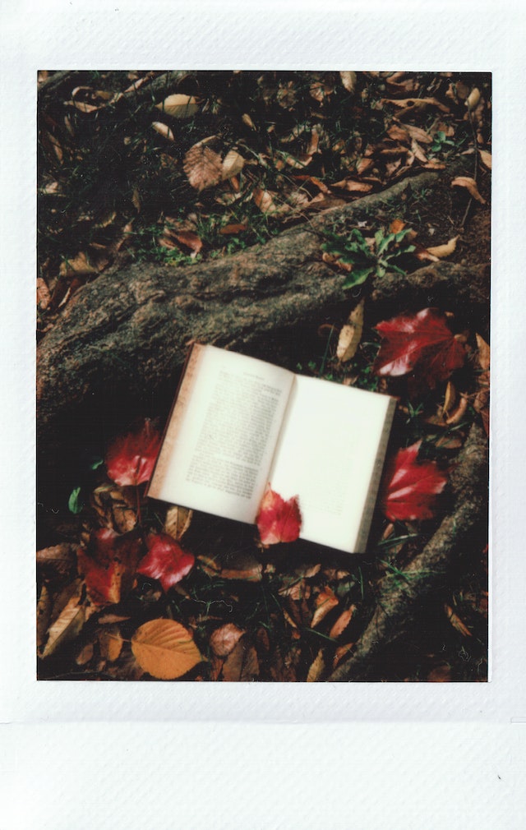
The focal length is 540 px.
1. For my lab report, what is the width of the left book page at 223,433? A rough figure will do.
around 12 cm
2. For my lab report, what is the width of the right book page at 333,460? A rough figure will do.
around 13 cm
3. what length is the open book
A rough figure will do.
around 25 cm
